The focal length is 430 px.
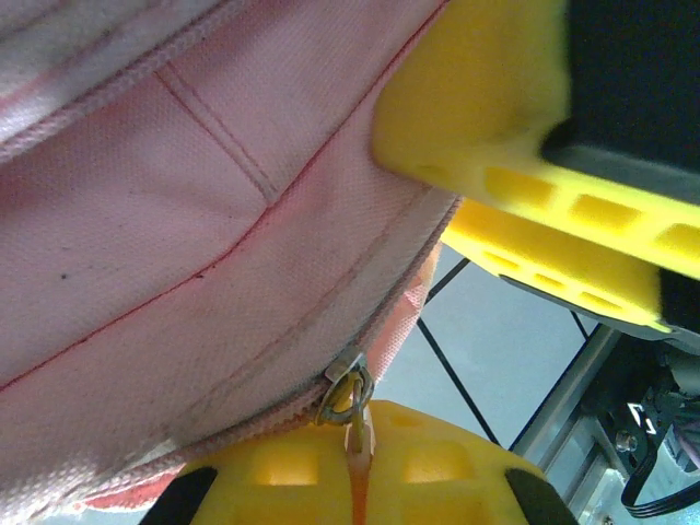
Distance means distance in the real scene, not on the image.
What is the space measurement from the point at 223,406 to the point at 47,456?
2.4cm

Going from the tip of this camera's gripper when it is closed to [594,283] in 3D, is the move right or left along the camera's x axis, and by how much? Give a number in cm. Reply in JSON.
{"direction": "right", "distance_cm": 4.9}

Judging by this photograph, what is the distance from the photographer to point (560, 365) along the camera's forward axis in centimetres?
26.3

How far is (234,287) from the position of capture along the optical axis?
0.065 m

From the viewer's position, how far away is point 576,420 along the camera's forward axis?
0.264m

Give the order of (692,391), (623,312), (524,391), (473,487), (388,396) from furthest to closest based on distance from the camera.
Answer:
(692,391), (524,391), (388,396), (623,312), (473,487)

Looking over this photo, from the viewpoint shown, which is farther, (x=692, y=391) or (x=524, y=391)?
(x=692, y=391)

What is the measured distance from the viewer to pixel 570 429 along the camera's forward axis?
26.0 centimetres

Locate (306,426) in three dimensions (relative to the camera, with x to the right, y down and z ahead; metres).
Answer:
(-0.007, 0.029, 0.077)

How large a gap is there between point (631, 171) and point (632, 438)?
0.995ft

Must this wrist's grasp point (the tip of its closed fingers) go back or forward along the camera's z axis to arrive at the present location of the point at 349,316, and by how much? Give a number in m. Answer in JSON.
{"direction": "back", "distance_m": 0.024}

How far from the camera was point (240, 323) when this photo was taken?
0.064 meters

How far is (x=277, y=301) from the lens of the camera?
66mm

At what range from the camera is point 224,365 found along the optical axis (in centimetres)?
6.2

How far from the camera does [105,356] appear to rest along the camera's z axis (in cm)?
6.0

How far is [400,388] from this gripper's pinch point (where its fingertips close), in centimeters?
11.8

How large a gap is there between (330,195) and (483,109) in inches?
1.03

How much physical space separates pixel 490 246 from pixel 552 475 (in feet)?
0.723

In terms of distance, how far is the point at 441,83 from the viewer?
0.204ft

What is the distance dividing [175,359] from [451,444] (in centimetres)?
4.6

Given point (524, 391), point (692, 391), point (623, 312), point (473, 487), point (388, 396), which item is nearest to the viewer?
point (473, 487)

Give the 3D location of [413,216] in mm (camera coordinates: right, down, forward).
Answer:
(11, -8, 74)

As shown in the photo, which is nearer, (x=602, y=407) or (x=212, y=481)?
(x=212, y=481)

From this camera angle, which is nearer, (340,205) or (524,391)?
(340,205)

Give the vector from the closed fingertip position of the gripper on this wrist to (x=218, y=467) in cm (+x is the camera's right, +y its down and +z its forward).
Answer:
(-2.1, -0.4, -2.9)

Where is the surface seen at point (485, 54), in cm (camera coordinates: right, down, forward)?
(1.8, -2.8, 5.7)

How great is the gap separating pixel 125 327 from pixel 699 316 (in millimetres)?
103
